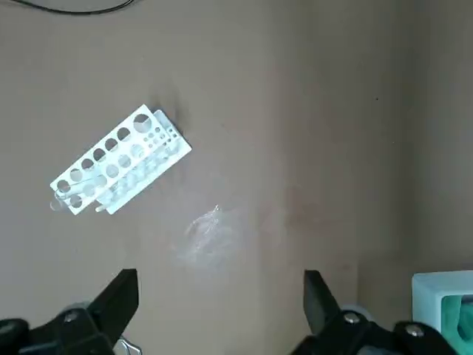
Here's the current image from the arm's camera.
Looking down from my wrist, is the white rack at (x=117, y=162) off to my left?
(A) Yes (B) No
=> A
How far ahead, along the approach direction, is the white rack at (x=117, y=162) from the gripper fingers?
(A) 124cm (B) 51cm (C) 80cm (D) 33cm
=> D
